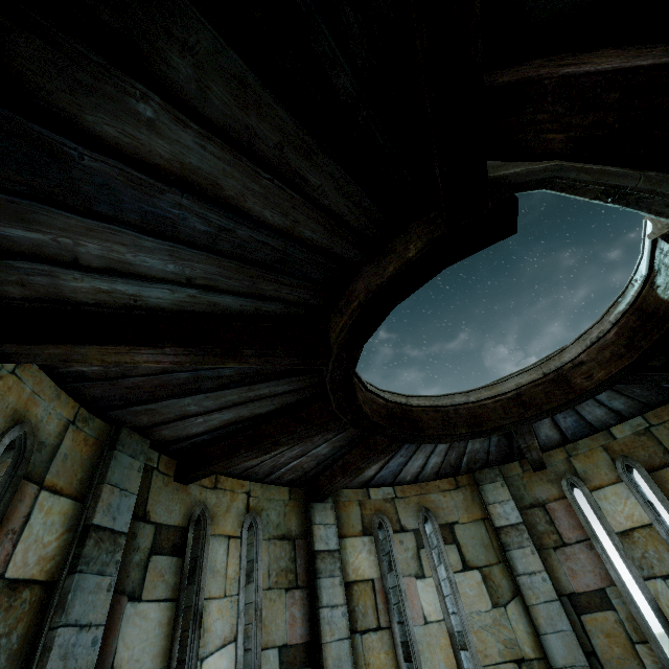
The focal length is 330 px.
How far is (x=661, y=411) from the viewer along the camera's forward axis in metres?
5.53

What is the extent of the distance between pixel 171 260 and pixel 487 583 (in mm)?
6894

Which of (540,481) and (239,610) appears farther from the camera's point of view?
(540,481)

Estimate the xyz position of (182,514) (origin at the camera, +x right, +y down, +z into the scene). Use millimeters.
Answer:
(-1991, 2361, 4379)

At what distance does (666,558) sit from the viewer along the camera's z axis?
4922mm

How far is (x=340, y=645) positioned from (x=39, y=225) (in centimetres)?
607

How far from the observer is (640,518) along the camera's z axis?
5.27 m

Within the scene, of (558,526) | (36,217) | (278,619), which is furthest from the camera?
(558,526)

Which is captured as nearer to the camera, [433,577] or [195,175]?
[195,175]

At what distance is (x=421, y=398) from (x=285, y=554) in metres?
3.26

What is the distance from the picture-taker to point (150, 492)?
406 cm

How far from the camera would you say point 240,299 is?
2.69 m

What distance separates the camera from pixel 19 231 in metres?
2.06

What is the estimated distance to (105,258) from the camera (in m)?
2.27

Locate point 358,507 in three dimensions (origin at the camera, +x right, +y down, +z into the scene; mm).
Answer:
(445, 3275, 6332)

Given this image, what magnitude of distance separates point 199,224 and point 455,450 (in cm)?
535

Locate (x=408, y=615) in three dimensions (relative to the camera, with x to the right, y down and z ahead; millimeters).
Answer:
(1179, 4490, 5352)

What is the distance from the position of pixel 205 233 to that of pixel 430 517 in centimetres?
649

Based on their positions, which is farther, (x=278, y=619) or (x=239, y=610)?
(x=278, y=619)

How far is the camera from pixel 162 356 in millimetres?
2648

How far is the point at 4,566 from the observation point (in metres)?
2.46

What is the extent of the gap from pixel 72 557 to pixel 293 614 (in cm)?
325

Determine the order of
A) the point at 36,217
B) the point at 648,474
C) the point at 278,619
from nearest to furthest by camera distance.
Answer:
the point at 36,217, the point at 278,619, the point at 648,474
